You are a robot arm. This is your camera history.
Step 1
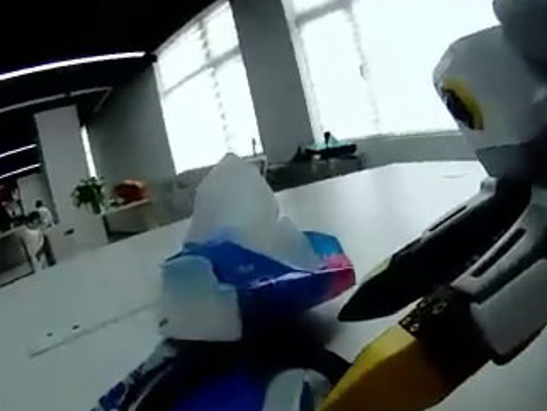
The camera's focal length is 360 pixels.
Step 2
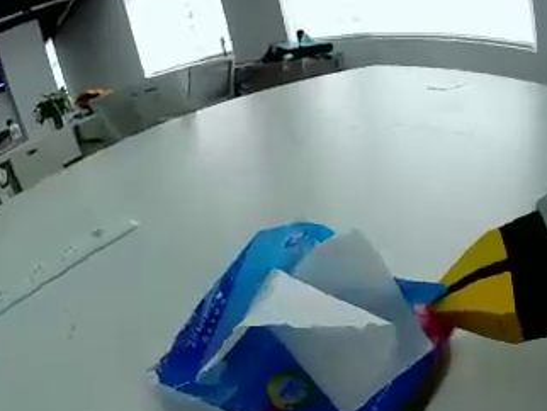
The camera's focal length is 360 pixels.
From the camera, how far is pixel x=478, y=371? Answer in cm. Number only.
15.0
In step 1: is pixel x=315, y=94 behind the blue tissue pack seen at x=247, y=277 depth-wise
yep
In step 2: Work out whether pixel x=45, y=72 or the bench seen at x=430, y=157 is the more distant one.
pixel x=45, y=72
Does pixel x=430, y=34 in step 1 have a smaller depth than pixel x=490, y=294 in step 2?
nope
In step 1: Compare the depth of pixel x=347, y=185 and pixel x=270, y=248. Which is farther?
pixel x=347, y=185
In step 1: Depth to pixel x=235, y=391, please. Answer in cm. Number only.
17.7
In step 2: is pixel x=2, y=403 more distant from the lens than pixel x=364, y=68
nope
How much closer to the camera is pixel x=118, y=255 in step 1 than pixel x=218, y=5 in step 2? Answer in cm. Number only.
208.0
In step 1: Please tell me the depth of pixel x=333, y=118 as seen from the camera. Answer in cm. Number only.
269.4
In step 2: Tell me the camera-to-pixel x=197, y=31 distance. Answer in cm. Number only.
314.3
